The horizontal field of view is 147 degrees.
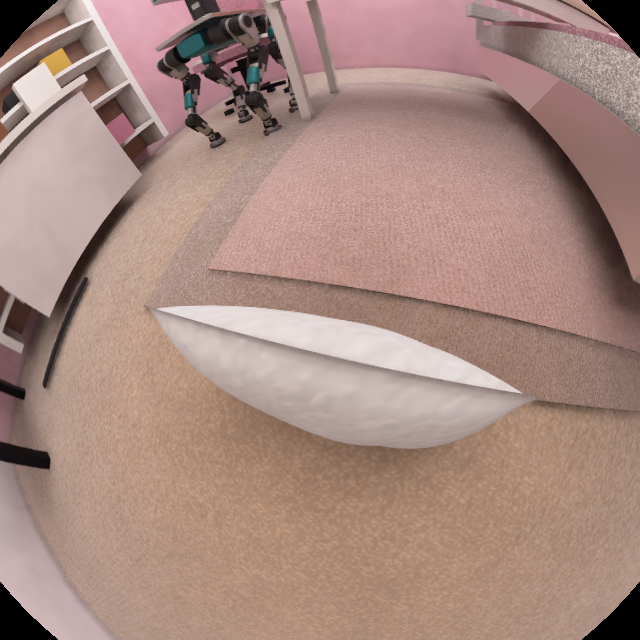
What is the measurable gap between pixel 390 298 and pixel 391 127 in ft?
2.65

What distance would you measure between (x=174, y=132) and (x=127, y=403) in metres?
2.54

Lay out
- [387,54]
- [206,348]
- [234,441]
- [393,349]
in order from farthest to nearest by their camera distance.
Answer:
1. [387,54]
2. [234,441]
3. [206,348]
4. [393,349]

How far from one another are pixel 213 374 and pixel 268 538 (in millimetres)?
348

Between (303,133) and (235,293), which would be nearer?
(235,293)

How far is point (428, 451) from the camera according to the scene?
1.145 ft

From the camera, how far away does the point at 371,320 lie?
1.492ft

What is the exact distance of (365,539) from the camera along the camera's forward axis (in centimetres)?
30.2

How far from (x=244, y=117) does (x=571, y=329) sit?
188.3 centimetres

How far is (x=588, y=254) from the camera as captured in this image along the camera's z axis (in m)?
0.38

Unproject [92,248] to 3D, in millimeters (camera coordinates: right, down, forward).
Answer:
(-1387, -436, 1024)

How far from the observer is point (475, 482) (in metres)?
0.30

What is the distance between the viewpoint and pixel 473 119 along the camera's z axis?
2.443ft

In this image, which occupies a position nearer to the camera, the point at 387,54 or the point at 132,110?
the point at 132,110

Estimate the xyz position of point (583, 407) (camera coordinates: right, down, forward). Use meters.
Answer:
(0.545, 0.181, 0.282)

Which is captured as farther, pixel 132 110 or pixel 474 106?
pixel 132 110

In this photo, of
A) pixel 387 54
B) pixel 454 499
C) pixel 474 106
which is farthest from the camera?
pixel 387 54

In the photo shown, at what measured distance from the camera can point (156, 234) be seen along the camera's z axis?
0.81 m

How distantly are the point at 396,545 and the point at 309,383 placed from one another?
0.36 m

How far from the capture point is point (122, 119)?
2.738 ft

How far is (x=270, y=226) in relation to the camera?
0.62m

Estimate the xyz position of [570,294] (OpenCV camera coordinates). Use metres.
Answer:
(0.575, -0.059, 0.363)

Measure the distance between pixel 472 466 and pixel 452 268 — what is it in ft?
1.25
